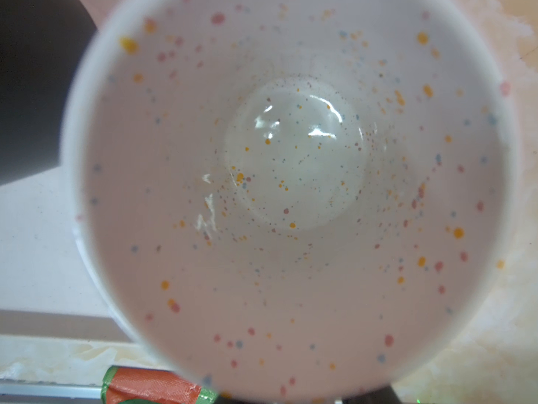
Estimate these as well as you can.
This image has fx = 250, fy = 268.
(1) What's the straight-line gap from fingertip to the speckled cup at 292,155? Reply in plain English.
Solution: The distance from the fingertips to the speckled cup at 292,155 is 8 centimeters.
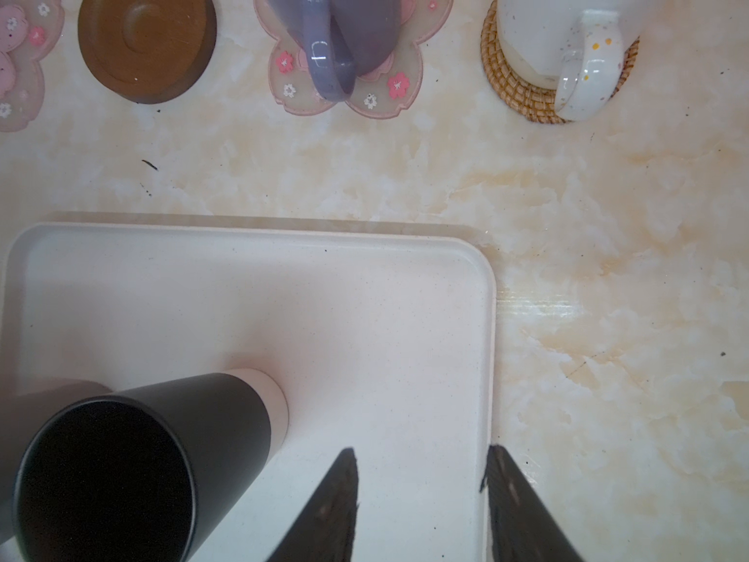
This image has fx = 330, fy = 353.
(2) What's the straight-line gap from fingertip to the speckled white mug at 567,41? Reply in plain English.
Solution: The distance from the fingertips to the speckled white mug at 567,41 is 20 centimeters.
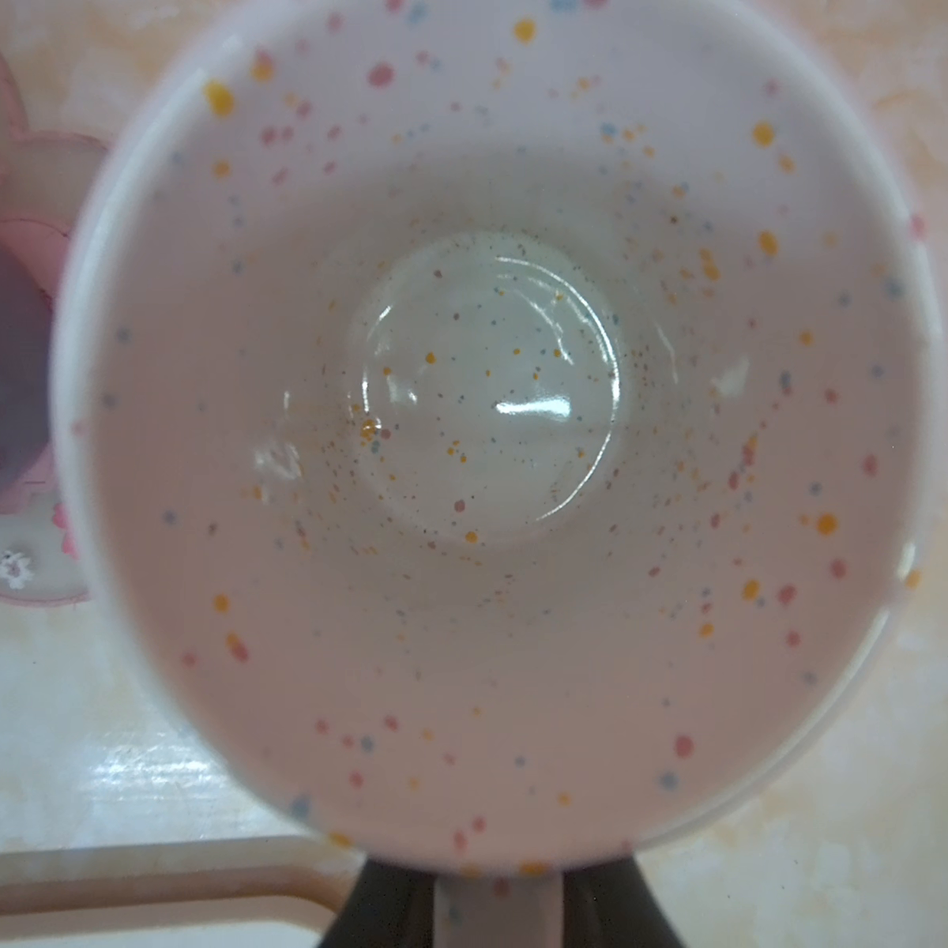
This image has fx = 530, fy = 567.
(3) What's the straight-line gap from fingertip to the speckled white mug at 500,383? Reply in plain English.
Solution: The distance from the fingertips to the speckled white mug at 500,383 is 9 centimeters.
